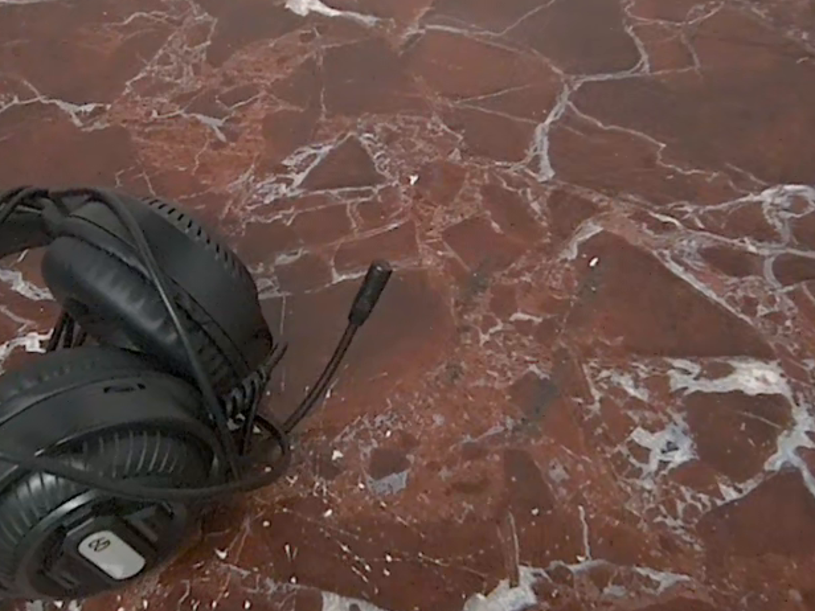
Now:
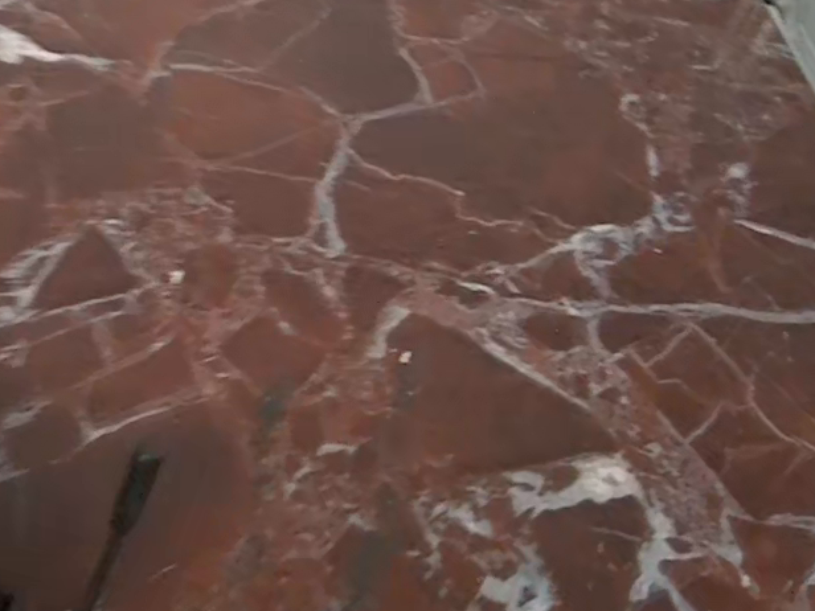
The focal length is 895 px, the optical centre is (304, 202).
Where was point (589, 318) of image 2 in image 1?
[767, 255]
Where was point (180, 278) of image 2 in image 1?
[416, 181]
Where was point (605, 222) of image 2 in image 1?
[798, 183]
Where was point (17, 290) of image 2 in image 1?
[292, 174]
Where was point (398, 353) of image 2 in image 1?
[588, 258]
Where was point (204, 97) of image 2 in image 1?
[451, 51]
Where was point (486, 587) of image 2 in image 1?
[635, 435]
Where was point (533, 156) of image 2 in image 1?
[737, 124]
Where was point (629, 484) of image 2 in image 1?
[779, 385]
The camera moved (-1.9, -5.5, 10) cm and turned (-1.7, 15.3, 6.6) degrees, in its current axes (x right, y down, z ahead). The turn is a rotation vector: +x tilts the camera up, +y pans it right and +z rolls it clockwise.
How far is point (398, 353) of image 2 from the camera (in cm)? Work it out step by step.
Same point in image 1: (588, 258)
Lens distortion: small, but non-square pixels can throw off triangulation
Depth by eye ≈ 37.0 cm
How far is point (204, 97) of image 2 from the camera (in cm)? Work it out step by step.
Same point in image 1: (451, 51)
Lens distortion: small, but non-square pixels can throw off triangulation
Depth by eye ≈ 45.7 cm
